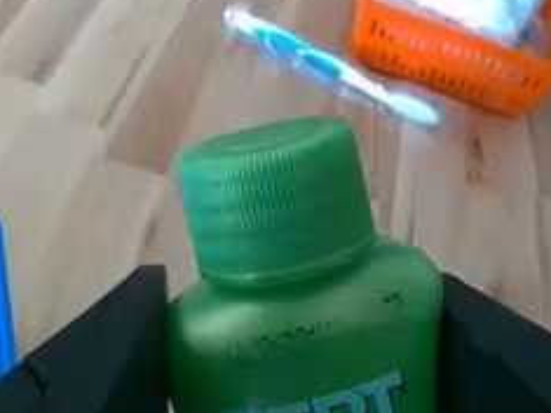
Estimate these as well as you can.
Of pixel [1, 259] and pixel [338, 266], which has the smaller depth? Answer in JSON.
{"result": "pixel [338, 266]"}
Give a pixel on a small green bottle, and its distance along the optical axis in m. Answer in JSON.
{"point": [296, 378], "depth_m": 0.087}
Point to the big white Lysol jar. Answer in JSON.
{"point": null}
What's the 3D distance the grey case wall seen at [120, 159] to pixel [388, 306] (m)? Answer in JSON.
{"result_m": null}
